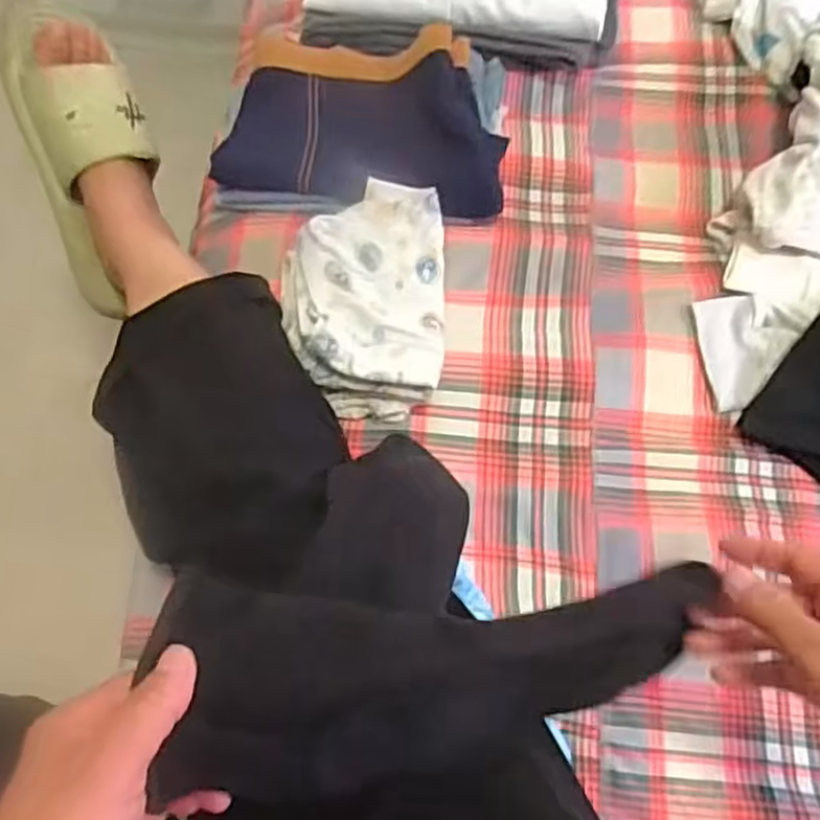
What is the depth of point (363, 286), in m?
0.523
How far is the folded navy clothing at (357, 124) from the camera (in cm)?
60.1
